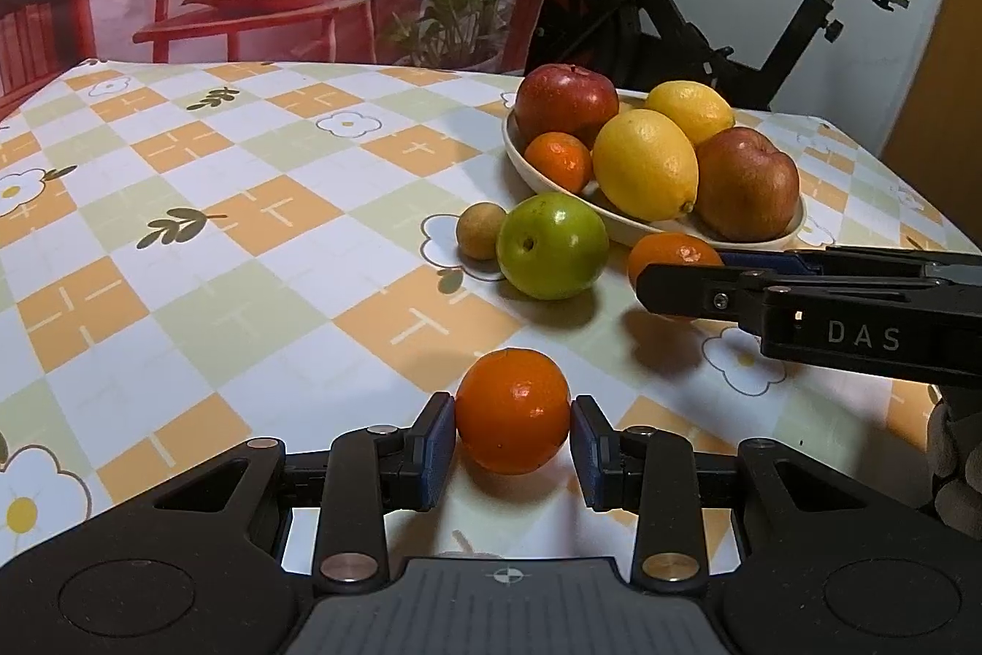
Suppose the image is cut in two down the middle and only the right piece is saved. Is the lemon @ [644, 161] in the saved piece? Yes.
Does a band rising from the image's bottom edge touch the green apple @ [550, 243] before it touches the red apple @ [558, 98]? Yes.
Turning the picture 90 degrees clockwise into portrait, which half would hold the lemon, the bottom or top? Bottom.
